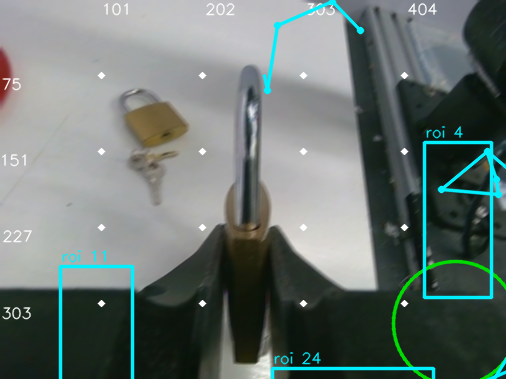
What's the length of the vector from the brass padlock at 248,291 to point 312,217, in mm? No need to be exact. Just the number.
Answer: 134
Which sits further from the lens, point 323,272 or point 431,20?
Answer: point 431,20
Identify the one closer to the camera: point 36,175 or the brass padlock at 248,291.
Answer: brass padlock at 248,291
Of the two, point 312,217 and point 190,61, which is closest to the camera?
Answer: point 312,217
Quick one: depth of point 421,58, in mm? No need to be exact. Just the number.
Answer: 419
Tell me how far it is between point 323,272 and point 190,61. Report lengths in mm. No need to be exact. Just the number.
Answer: 231
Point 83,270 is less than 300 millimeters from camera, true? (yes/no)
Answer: yes
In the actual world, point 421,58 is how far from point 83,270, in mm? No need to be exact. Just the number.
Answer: 471
